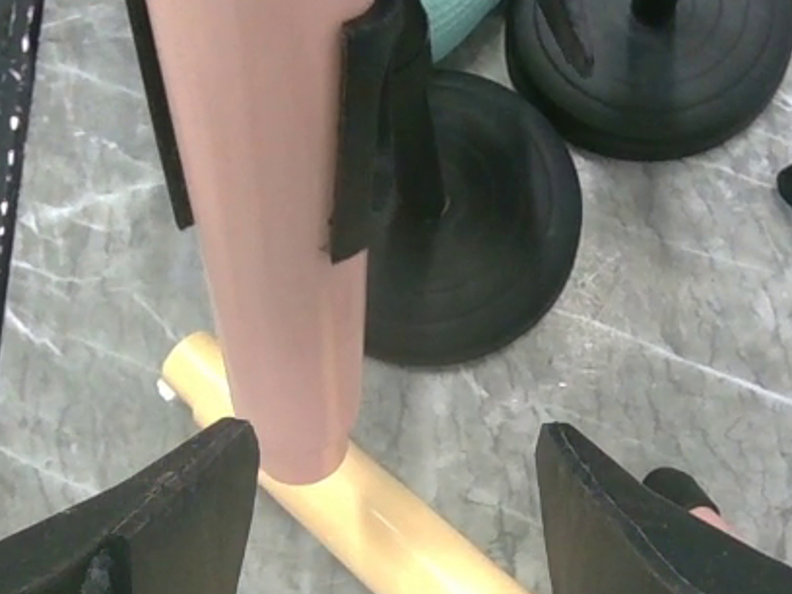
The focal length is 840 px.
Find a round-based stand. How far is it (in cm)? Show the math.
Pixel: (470, 264)
Edges: (436, 366), (525, 101)
Apparent size = sqrt((525 - 436)^2 + (366 - 101)^2) = 280 px
Actual size: about 10.6 cm
Distance = focal length * actual size / apparent size = 840 * 10.6 / 280 = 31.8 cm
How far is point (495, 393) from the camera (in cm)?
30.8
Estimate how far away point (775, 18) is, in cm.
31.4
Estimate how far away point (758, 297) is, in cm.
30.5
